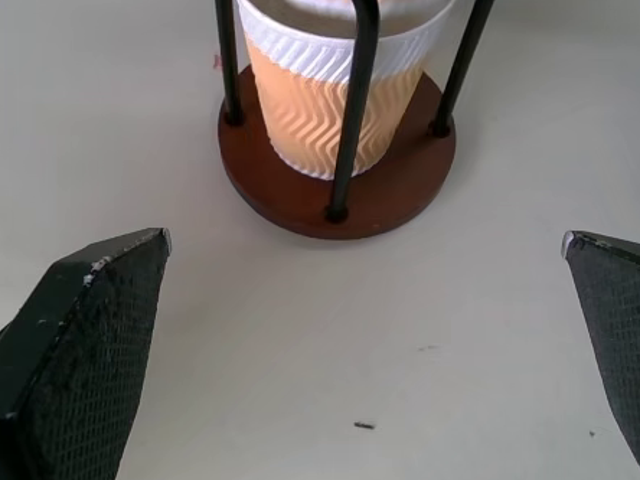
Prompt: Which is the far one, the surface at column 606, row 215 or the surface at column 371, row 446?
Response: the surface at column 606, row 215

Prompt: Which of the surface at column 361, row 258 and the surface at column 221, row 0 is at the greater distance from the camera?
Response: the surface at column 361, row 258

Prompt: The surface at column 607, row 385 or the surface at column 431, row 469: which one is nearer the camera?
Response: the surface at column 607, row 385

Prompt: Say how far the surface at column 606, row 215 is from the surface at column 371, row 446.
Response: roughly 13.6 cm

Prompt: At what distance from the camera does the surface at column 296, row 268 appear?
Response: roughly 22.2 cm

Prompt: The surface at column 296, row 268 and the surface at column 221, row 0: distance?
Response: roughly 10.1 cm

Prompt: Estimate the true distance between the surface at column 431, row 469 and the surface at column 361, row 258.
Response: roughly 7.9 cm

